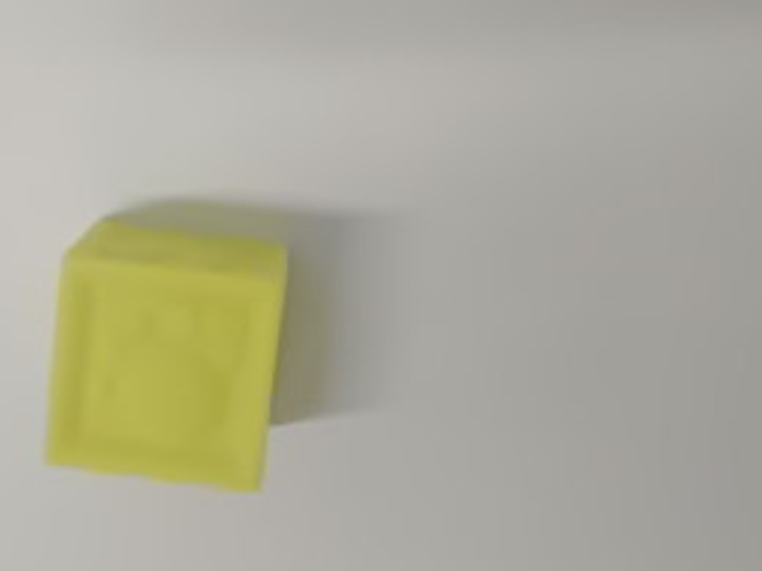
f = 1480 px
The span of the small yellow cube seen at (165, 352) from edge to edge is 2.1 inches.
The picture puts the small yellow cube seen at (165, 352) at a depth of 14.3 inches.
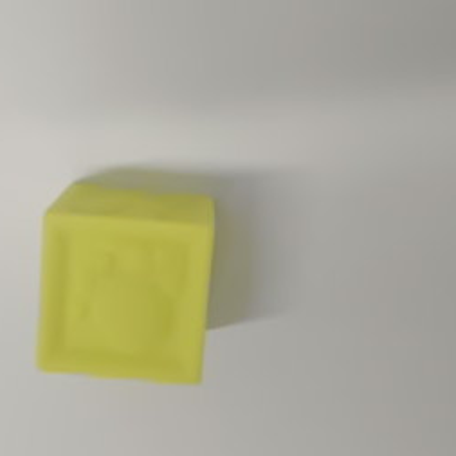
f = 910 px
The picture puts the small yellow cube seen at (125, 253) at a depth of 11.5 inches.
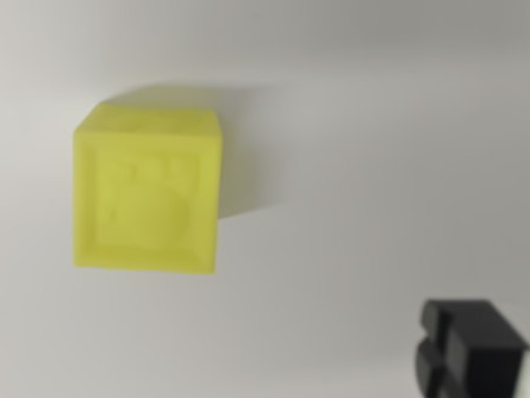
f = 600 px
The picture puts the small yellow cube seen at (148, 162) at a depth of 8.8 inches.
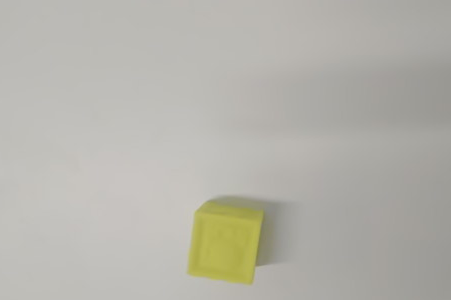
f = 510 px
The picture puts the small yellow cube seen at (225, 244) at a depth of 16.3 inches.
